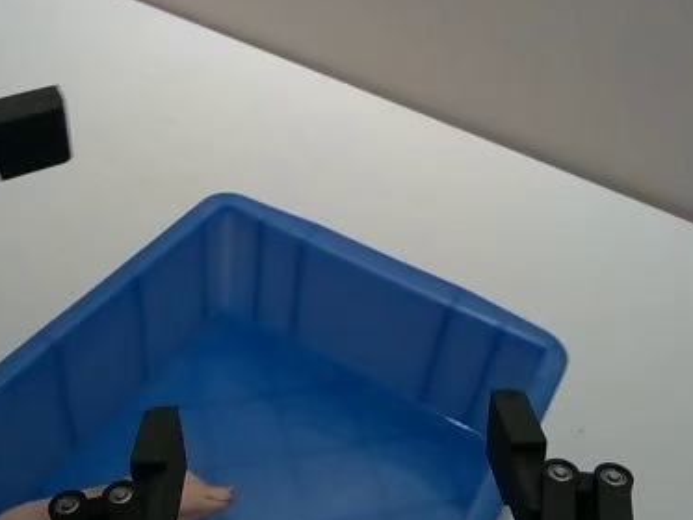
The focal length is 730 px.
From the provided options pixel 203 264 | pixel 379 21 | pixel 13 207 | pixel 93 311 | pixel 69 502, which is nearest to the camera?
pixel 69 502

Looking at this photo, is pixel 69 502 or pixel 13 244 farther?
pixel 13 244

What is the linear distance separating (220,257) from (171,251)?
0.045 metres

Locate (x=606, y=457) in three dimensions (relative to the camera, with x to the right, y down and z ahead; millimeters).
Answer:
(121, 92, 348)

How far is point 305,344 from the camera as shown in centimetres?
36.8

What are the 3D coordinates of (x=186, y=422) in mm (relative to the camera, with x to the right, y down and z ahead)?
(-72, 73, 329)

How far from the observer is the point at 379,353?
34.7 cm

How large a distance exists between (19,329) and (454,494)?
230mm

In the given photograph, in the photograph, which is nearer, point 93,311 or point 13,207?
point 93,311

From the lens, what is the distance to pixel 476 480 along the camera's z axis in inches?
12.95

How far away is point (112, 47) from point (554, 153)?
372mm

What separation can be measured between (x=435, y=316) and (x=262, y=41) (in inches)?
16.11

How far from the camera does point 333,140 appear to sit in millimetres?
530

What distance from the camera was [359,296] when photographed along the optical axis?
1.095 feet

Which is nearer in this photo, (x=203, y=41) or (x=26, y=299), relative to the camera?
(x=26, y=299)

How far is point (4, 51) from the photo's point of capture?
1.895 feet

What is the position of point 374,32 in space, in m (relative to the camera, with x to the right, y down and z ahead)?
(0.022, -0.185, 0.586)

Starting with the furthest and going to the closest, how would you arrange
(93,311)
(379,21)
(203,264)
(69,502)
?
(379,21)
(203,264)
(93,311)
(69,502)

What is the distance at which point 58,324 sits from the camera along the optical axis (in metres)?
0.274

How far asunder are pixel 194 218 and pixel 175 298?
3.8 centimetres

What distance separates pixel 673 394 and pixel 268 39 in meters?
0.439

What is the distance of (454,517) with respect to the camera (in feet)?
1.033

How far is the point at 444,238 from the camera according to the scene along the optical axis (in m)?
0.460
